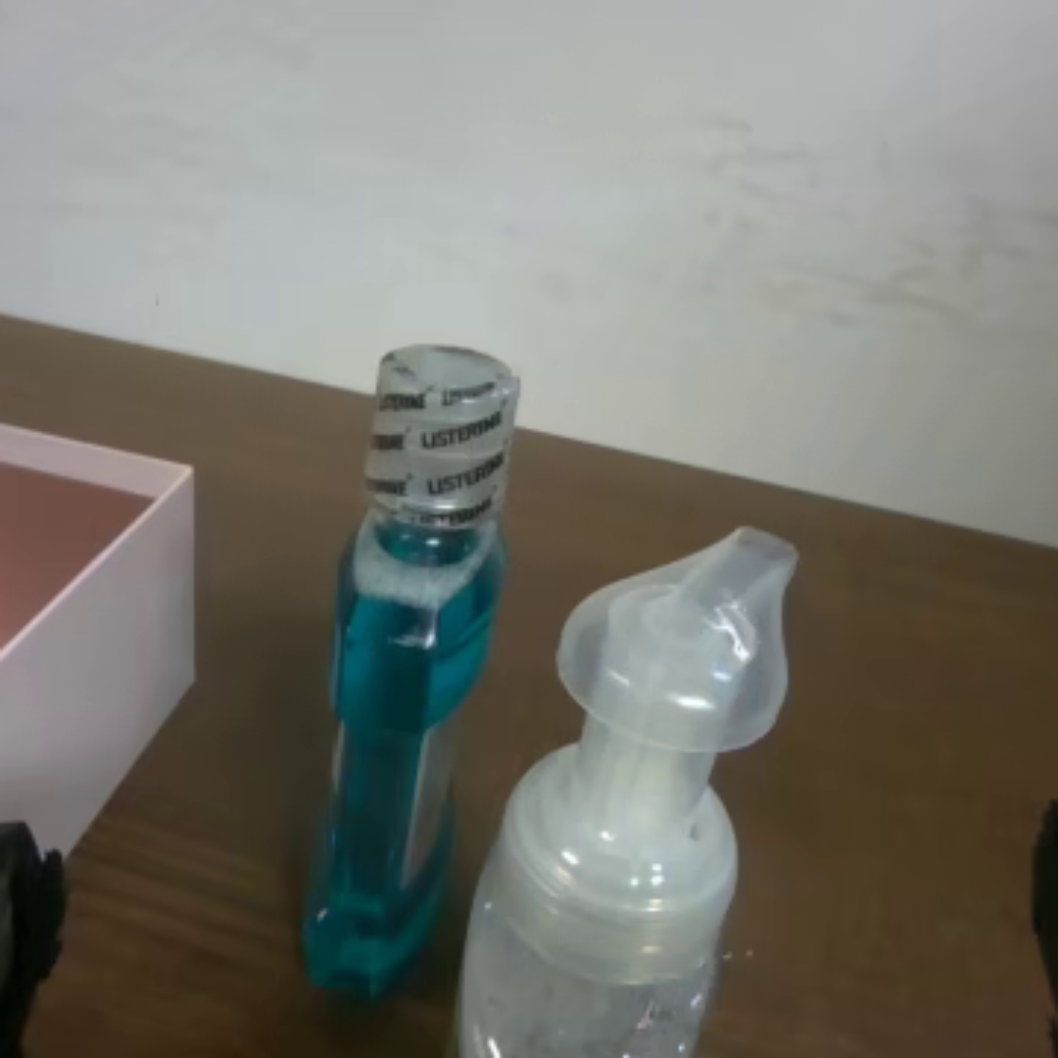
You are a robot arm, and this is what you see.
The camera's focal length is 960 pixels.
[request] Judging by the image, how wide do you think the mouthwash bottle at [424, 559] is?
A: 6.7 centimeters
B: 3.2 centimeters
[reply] B
